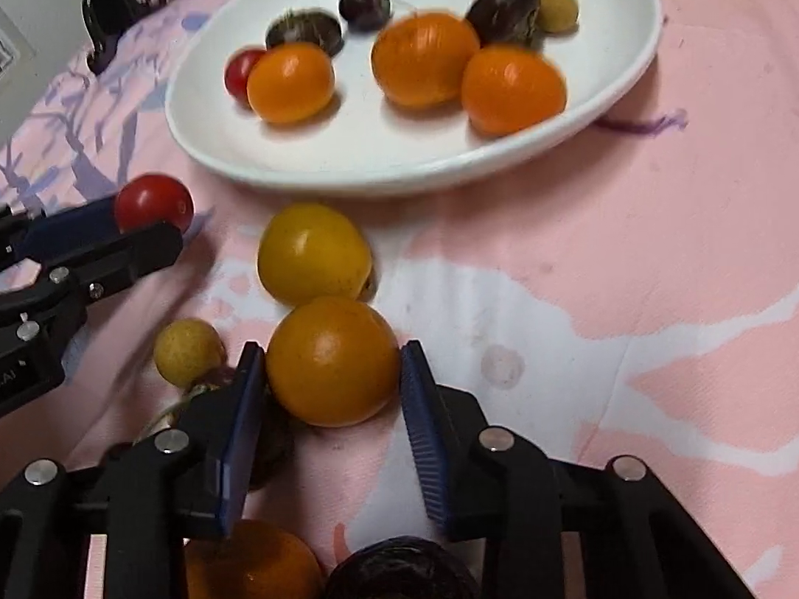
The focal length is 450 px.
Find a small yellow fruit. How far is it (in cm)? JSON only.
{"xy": [188, 352], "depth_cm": 14.5}
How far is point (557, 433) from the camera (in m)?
0.104
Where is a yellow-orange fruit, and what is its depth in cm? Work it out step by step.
Pixel: (312, 252)
Edges: (256, 260), (370, 247)
Apparent span = √((370 - 256)² + (260 - 247)²) = 115 px
Actual span ≈ 3.7 cm
Distance from the camera = focal length × actual span / apparent span = 450 × 3.7 / 115 = 14.5 cm
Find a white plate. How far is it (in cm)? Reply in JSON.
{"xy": [623, 83], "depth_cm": 11.7}
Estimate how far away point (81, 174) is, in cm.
28.8
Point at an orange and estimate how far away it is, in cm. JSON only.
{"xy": [332, 359], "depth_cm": 10.8}
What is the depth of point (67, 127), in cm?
37.2
